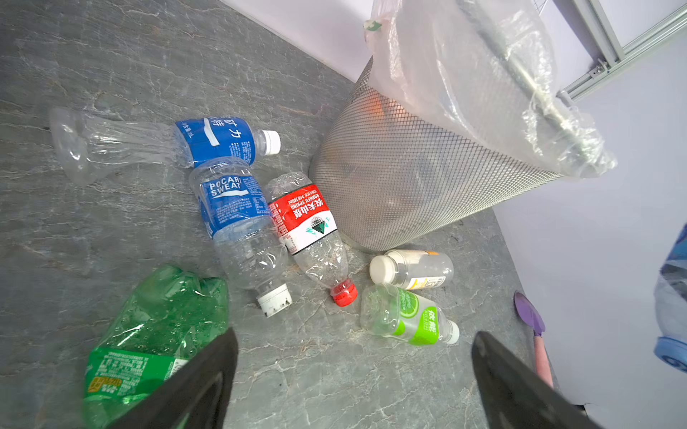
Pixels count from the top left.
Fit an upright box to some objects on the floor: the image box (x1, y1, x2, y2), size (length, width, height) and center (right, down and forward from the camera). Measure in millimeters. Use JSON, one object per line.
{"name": "green plastic bottle", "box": [361, 283, 459, 346], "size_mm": [156, 54, 58], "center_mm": [94, 147, 344]}

